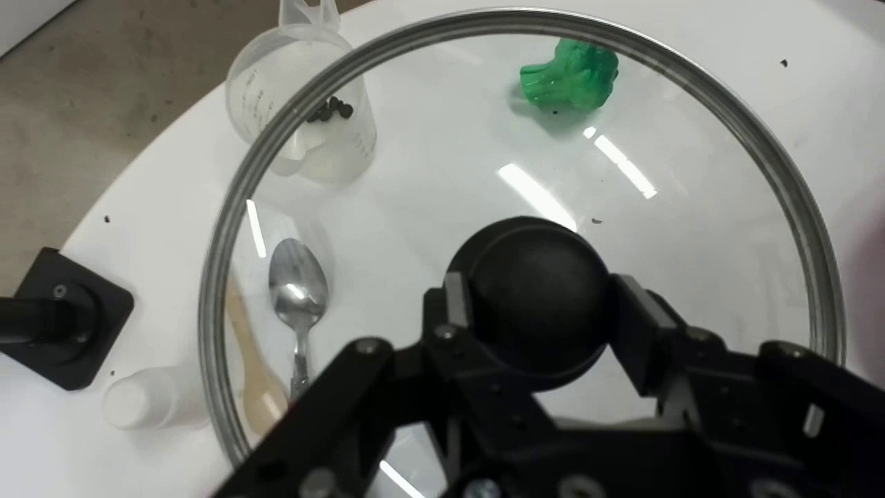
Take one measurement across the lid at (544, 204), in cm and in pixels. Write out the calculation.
Physical span ≈ 24.3 cm
Endpoints: (205, 262), (792, 163)
Apparent span = sqrt((792 - 205)^2 + (262 - 163)^2) = 595 px
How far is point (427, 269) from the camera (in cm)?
35.8
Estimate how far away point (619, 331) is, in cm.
15.8
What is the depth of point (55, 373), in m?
0.36
